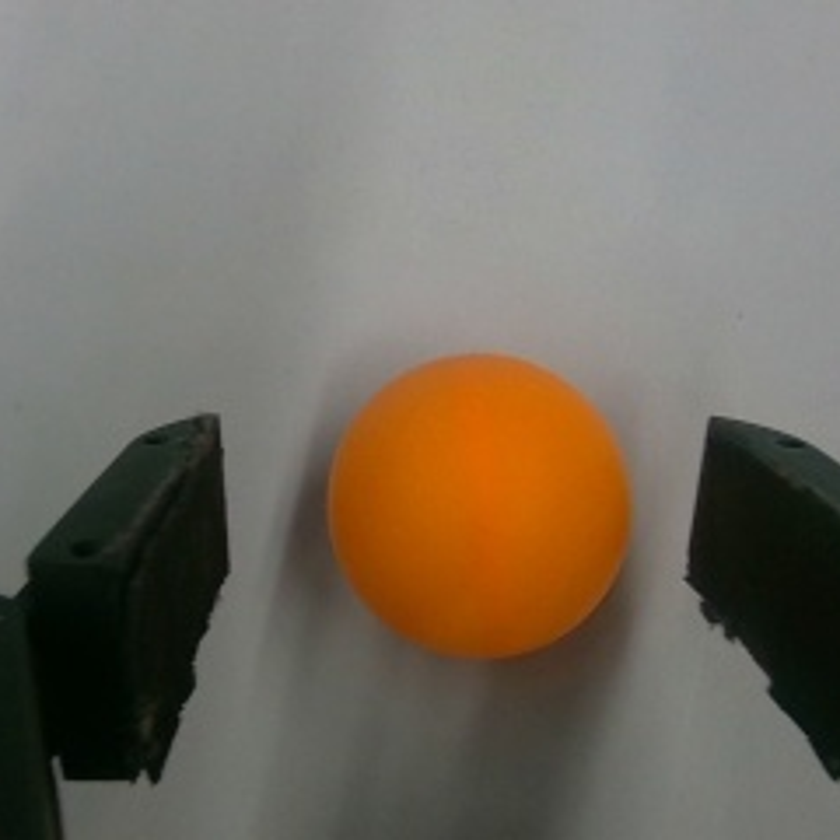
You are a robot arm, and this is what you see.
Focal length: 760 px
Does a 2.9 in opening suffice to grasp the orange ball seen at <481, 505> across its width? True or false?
true

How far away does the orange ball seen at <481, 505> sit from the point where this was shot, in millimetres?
around 93 mm

